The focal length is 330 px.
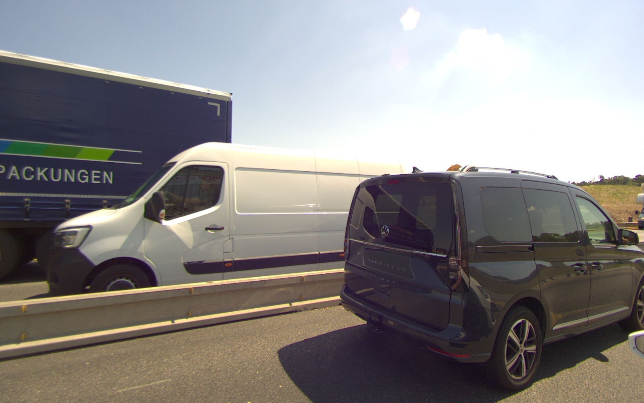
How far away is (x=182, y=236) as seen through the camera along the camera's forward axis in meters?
4.63

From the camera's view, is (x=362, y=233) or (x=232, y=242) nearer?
(x=362, y=233)

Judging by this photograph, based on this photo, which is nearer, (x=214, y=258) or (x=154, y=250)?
(x=154, y=250)

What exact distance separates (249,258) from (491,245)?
356 centimetres

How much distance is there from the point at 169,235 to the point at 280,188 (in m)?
1.75

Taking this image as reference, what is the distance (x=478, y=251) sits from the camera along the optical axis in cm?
249

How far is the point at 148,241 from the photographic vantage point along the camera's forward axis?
4.55 metres

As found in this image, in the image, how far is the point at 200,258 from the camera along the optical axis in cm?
497

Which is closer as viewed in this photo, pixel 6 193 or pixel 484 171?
pixel 484 171

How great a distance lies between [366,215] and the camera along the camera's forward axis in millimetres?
2107

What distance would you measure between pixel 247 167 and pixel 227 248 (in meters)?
1.22

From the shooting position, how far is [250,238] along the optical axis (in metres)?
5.10

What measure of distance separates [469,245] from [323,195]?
1.25m

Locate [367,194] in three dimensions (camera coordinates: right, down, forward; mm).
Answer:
(279, -60, 2142)

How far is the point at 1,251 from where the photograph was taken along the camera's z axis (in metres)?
7.42

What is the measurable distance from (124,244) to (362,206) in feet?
14.1

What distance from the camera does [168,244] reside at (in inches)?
178

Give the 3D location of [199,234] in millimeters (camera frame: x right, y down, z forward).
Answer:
(-1789, 420, 4729)

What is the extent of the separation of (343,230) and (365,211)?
20cm

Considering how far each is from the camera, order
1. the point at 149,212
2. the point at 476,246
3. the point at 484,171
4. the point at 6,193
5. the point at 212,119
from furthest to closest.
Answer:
the point at 212,119, the point at 6,193, the point at 149,212, the point at 484,171, the point at 476,246

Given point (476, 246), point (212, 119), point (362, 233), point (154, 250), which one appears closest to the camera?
point (362, 233)

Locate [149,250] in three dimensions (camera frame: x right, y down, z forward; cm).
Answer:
(-235, 59, 443)

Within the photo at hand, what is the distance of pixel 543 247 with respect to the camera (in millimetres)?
3220
